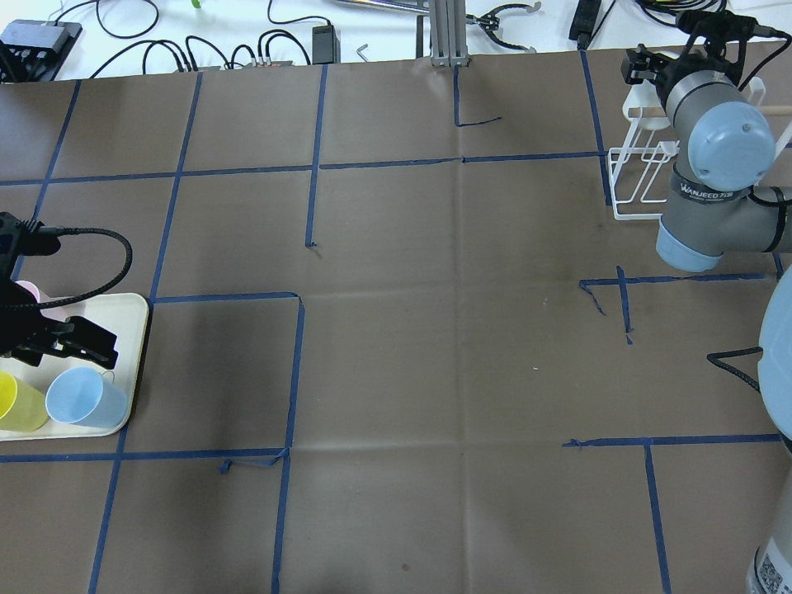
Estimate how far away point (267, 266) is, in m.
0.917
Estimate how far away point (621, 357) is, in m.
0.827
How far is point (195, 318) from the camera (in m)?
0.888
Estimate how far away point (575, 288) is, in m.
0.873
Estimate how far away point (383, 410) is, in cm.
81.1
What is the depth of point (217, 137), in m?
1.036
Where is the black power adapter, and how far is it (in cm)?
(326, 45), 120.0 cm
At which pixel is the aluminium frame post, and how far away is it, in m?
(447, 17), 0.972 m
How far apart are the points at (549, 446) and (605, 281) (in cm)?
26.5
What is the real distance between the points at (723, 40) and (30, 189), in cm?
110.5
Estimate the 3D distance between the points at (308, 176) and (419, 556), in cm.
62.9
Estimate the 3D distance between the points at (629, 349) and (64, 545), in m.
0.812
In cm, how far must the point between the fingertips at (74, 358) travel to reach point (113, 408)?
15.1
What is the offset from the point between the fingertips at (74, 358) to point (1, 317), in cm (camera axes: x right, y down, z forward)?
2.6, -5.3, -14.3
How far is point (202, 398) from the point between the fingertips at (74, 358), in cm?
20.0
